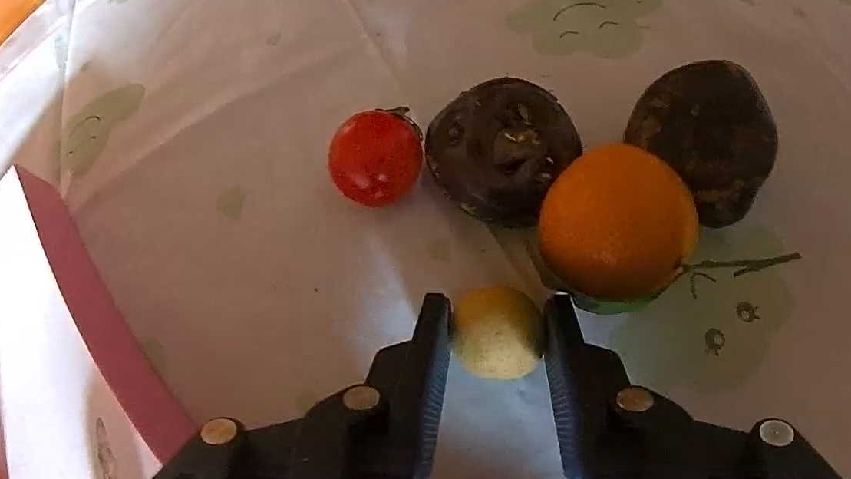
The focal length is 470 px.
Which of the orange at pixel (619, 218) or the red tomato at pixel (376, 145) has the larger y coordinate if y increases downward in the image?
The orange
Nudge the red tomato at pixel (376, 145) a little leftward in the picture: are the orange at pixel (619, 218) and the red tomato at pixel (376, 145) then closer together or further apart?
Further apart
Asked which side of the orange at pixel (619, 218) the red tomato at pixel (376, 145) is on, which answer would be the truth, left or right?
Left
